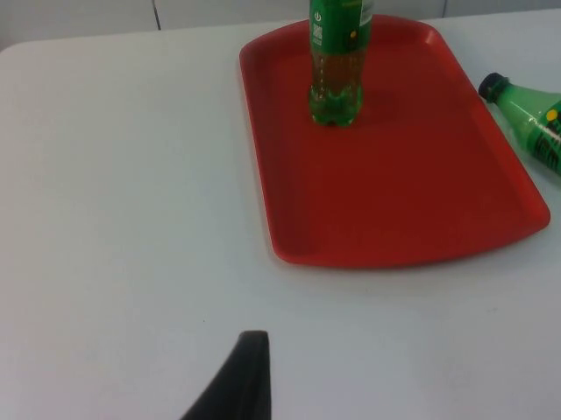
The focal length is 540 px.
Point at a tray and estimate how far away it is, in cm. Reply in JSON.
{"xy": [394, 192], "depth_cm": 52.6}
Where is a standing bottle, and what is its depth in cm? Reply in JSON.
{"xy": [338, 70], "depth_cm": 53.3}
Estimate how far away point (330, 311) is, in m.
0.444
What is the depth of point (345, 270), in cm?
47.1
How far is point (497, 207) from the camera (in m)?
0.511
